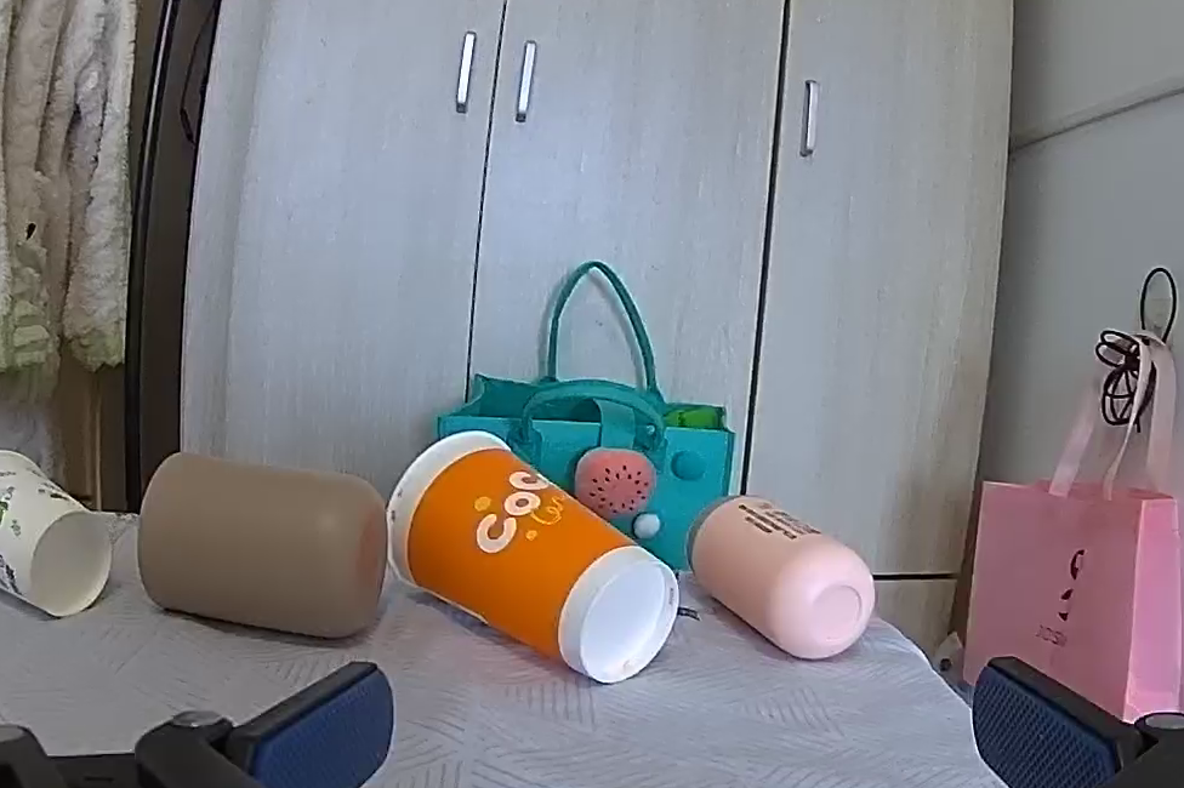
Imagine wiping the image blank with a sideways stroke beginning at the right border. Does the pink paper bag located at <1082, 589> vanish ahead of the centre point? Yes.
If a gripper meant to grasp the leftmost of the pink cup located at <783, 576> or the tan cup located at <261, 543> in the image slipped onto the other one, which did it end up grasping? The pink cup.
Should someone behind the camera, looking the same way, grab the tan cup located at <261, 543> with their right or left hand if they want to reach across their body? Right.
